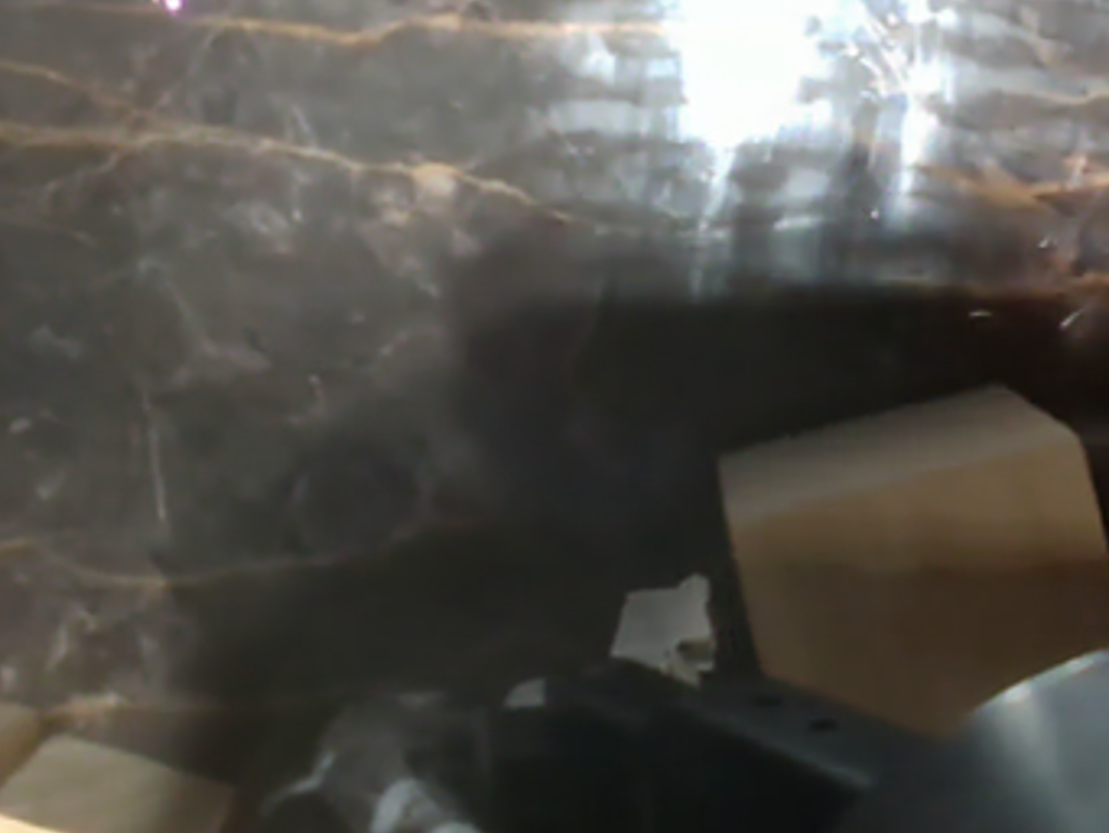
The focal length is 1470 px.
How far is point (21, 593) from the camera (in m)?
0.24
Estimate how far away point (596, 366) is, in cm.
23.9
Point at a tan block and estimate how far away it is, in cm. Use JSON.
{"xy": [92, 795], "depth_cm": 22.6}
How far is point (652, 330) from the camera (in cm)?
23.8
